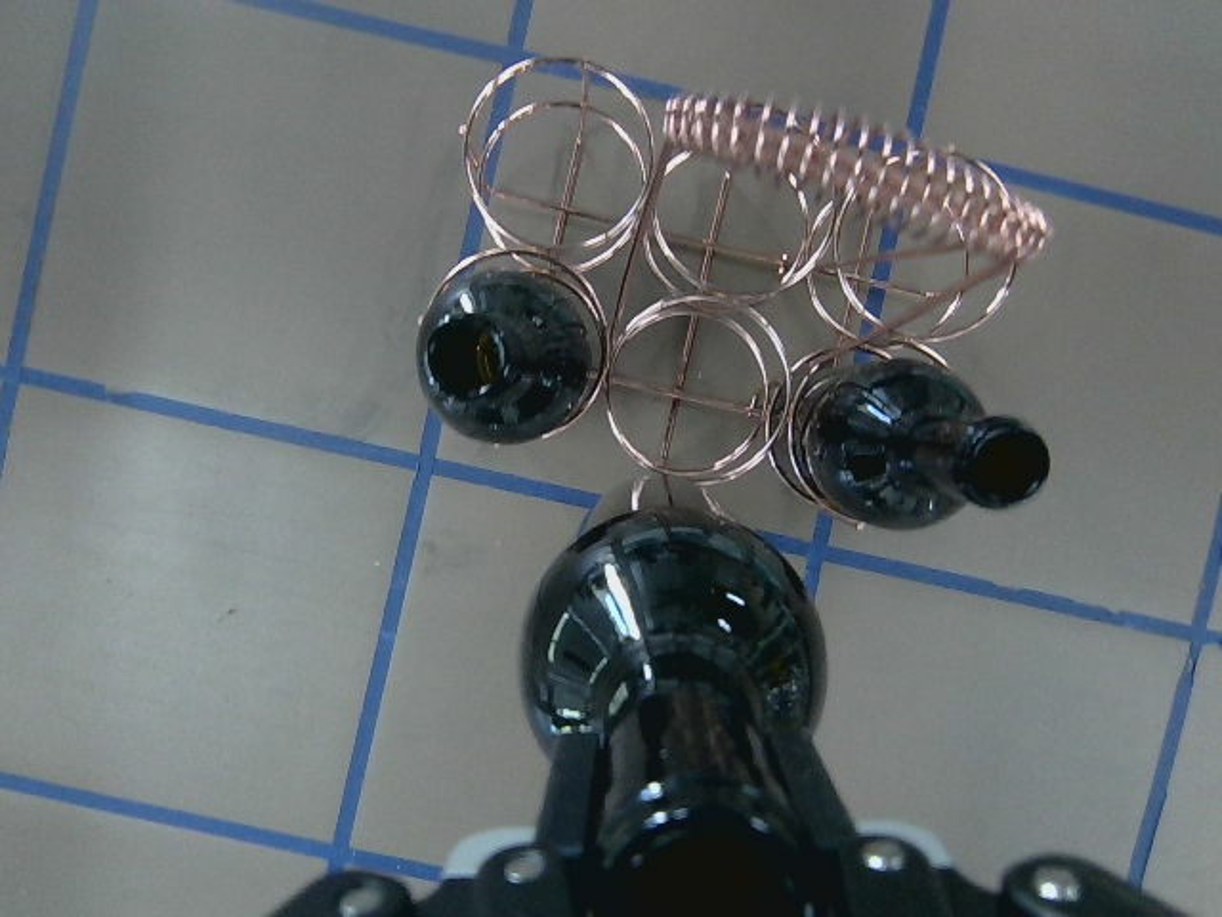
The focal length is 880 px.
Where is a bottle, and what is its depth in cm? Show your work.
Pixel: (902, 447)
Endpoints: (910, 359), (931, 524)
Span in the image = sqrt((931 - 910)^2 + (524 - 359)^2) = 166 px
Real span: about 6.5 cm
Depth = focal length * real span / span in the image = 880 * 6.5 / 166 = 34.5 cm
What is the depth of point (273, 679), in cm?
52.3
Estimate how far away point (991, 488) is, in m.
0.27
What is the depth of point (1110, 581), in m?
0.53
